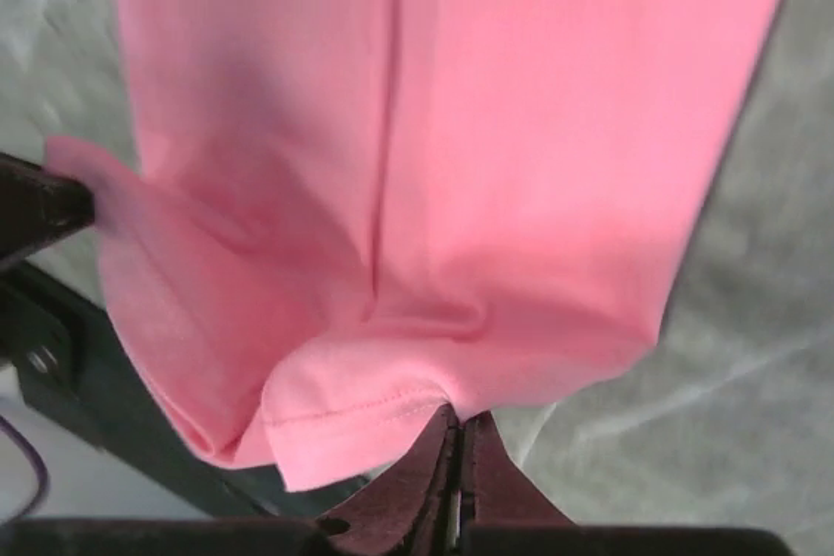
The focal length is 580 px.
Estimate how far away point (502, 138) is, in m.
0.19
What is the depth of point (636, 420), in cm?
23.9
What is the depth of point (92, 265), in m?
0.31
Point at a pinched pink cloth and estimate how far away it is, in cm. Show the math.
Position in the image: (405, 204)
Edge pixels: (101, 241), (685, 241)
Span in the image = 685 - 101 = 584 px
Physical span ≈ 19.9 cm
Depth = focal length * physical span / span in the image = 580 * 19.9 / 584 = 19.8 cm
